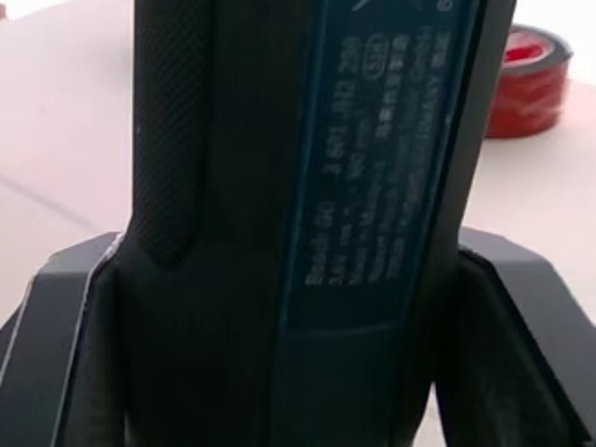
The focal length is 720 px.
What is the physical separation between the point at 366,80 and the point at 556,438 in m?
0.034

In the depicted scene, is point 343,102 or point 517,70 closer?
point 343,102

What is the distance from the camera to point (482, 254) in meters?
0.080

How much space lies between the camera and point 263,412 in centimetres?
7.5

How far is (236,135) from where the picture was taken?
0.063 m

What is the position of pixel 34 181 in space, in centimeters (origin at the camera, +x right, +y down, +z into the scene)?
(-17.7, -2.8, 45.8)

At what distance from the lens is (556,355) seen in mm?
66

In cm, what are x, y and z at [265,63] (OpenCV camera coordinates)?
(-0.3, -1.4, 6.0)

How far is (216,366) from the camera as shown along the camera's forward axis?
7.3 cm

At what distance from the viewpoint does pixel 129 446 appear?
0.089 meters

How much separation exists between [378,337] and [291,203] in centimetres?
1.9

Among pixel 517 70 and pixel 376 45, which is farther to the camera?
pixel 517 70

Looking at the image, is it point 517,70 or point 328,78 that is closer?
point 328,78

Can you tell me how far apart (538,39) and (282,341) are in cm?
50.8

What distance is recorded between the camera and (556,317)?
0.071m

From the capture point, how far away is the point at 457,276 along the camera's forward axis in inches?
3.19

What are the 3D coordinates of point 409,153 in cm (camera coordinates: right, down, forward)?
(1.0, -0.6, 6.5)

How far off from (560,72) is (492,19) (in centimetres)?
46.9

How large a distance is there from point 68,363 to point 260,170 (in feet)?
0.081

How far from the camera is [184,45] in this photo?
0.062 m
